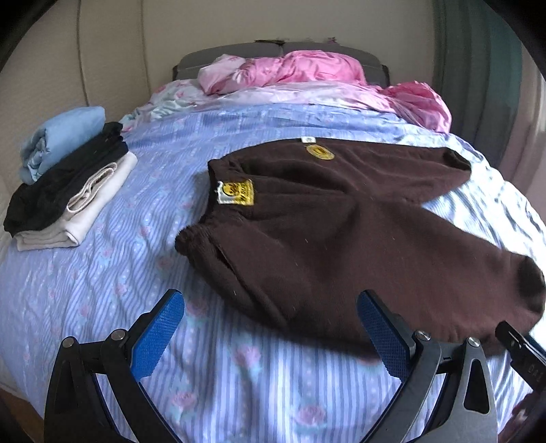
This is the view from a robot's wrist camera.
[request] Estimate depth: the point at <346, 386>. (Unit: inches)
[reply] The depth is 4.8in.
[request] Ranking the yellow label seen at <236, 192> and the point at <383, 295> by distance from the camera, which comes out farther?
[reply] The yellow label seen at <236, 192> is more distant.
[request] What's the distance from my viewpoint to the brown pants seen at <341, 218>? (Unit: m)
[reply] It's about 0.201m away.
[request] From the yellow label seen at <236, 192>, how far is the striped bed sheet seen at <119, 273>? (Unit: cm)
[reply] That's roughly 17.0cm.
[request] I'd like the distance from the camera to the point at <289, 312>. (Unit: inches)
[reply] 5.3in from the camera.
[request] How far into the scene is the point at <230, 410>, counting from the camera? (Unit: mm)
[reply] I'd say 114mm.
